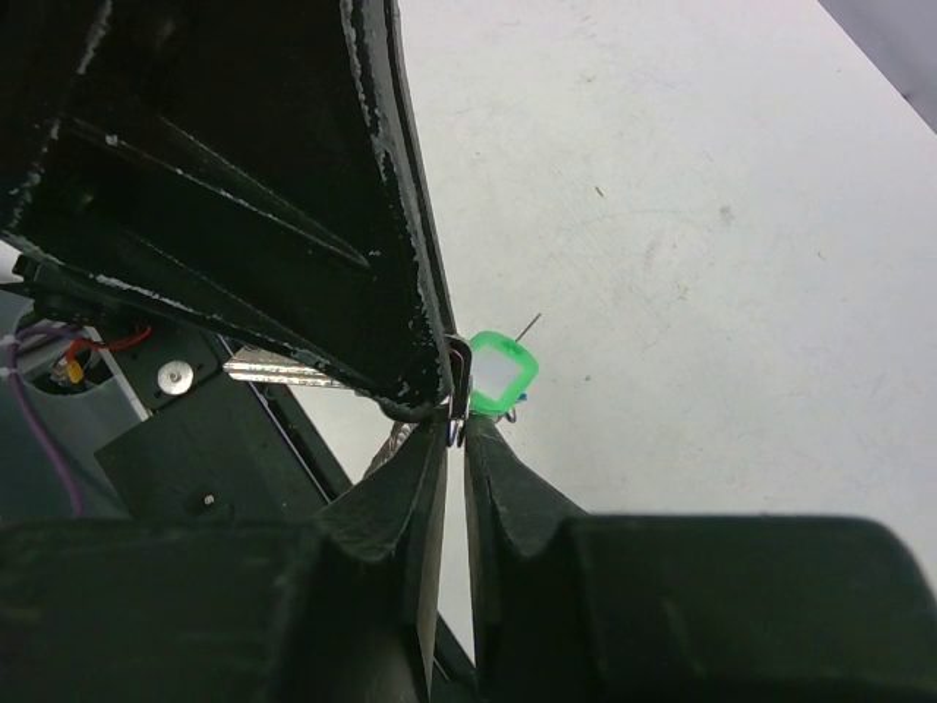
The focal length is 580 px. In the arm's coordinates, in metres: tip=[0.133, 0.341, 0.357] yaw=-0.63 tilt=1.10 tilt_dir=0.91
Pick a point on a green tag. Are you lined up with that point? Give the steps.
Green tag: at (505, 366)
Where the gripper would land if it went straight down: (454, 422)
Offset right in the picture ≈ 0.015 m
Offset up in the picture ≈ 0.018 m
Picture right, in the arm's axes = (cos(yaw), sin(yaw)) = (cos(-0.63), sin(-0.63)) = (0.808, -0.589)
Picture up, in the arm's axes = (-sin(yaw), cos(yaw)) = (0.589, 0.808)
Move = offset right × picture right + offset up × picture up = 0.015 × (0.808, -0.589) + 0.018 × (0.589, 0.808) = (0.023, 0.006) m
Target = tip + move = (0.133, 0.341) + (0.023, 0.006) = (0.156, 0.347) m
Length of the move = √(0.023² + 0.006²) = 0.024 m
Lined up (within 0.02 m)? 0.024 ≥ 0.02, so no
